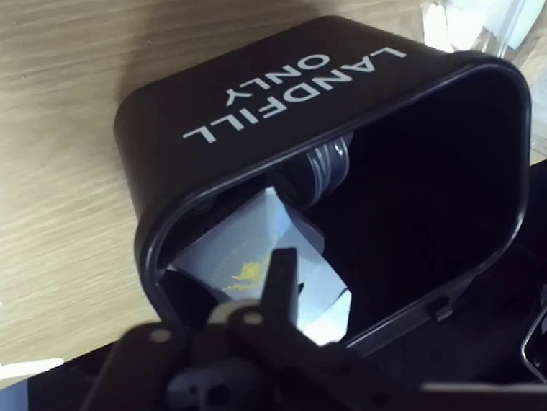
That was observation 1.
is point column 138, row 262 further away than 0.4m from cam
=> No
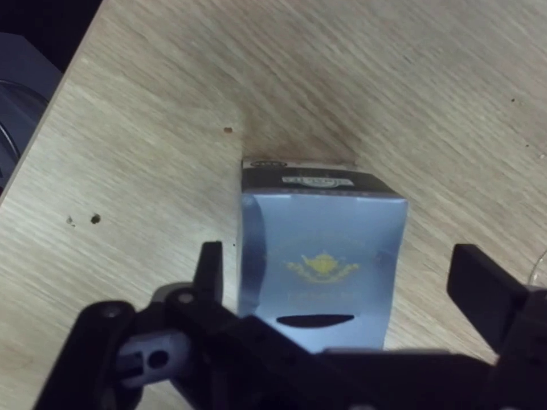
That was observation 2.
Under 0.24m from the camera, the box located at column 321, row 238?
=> Yes
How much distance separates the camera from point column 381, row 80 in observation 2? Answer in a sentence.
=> It's roughly 0.220m from the lens.
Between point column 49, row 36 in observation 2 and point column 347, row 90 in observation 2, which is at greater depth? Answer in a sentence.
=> The more distant is point column 49, row 36 in observation 2.
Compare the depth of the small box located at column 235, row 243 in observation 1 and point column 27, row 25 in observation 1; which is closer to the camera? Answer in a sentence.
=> The small box located at column 235, row 243 in observation 1 is closer to the camera.
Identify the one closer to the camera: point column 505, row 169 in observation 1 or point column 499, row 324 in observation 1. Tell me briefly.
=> Going with point column 505, row 169 in observation 1.
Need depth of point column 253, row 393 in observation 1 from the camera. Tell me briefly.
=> 0.115m from the camera.
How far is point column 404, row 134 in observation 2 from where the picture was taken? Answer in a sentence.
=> I'd estimate 0.229m.
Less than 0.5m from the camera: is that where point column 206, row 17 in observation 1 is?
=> Yes
